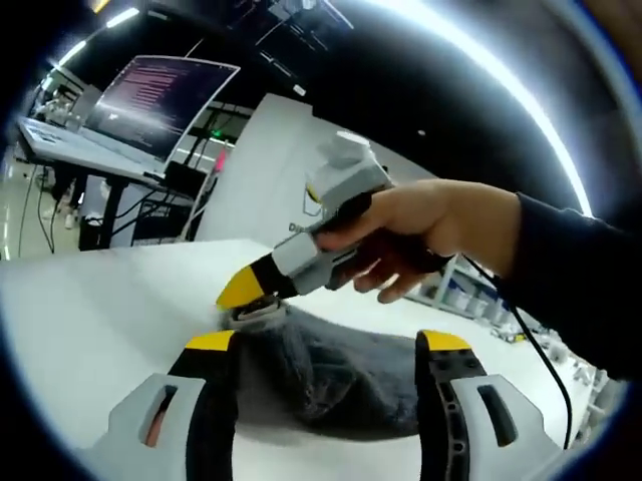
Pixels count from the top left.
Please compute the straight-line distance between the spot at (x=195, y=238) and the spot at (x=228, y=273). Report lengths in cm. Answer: About 244.8 centimeters.
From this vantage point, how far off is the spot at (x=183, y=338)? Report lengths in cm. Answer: About 15.0 centimeters.
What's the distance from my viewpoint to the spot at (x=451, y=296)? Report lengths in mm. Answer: About 2806 millimeters.
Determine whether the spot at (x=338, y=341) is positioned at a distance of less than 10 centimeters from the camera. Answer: Nope.
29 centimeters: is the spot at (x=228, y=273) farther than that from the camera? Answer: Yep.
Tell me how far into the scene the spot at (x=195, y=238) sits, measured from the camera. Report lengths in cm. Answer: About 237.3 centimeters.
